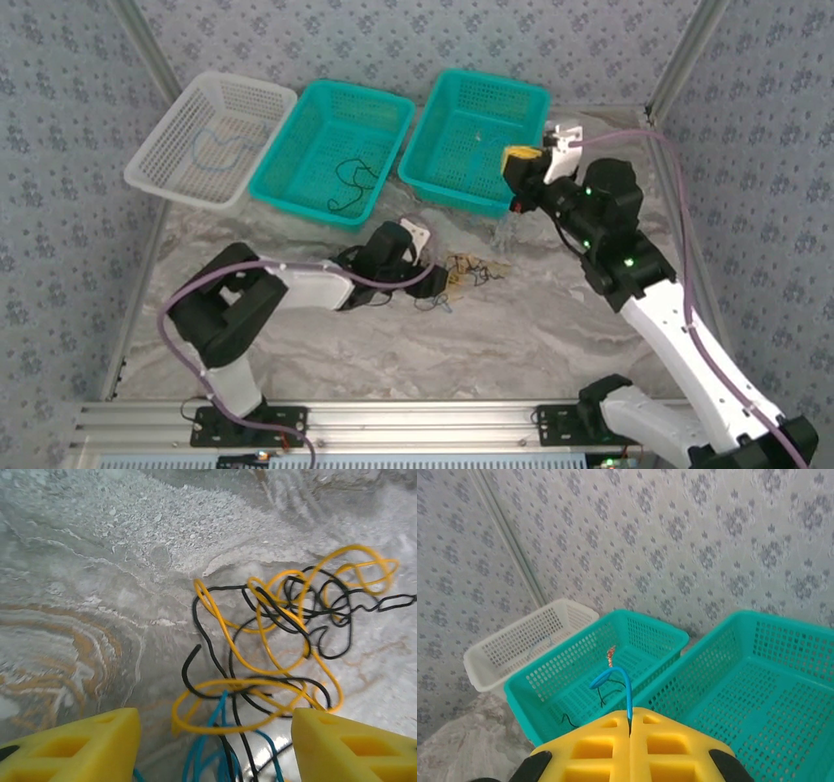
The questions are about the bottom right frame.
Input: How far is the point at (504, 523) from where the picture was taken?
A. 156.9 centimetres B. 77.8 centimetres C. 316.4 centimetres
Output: B
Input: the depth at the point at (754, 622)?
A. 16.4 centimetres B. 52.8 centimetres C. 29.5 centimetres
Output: B
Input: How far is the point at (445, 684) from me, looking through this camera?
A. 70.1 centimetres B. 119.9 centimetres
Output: A
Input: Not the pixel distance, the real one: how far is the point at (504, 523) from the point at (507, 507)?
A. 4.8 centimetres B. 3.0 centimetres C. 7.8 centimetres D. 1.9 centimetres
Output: A
